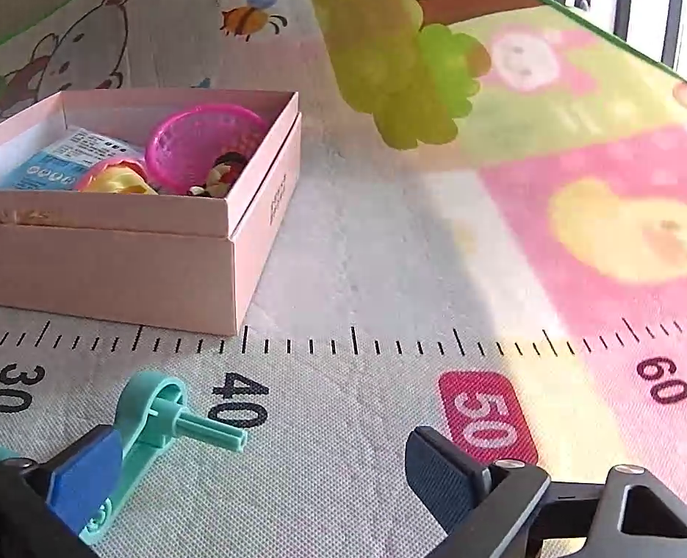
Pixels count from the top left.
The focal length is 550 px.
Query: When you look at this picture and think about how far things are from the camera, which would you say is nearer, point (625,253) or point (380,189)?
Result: Point (625,253) is closest.
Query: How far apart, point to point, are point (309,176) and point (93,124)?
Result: Around 6.7 inches, point to point.
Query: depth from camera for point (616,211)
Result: Estimated at 13.8 inches.
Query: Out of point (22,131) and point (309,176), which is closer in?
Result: Closer: point (22,131)
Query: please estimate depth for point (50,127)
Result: I'd say 14.1 inches.
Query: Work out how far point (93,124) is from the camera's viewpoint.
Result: Approximately 14.7 inches.
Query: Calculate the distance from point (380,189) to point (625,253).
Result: roughly 7.1 inches
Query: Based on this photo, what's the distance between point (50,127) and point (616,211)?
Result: About 16.3 inches apart.
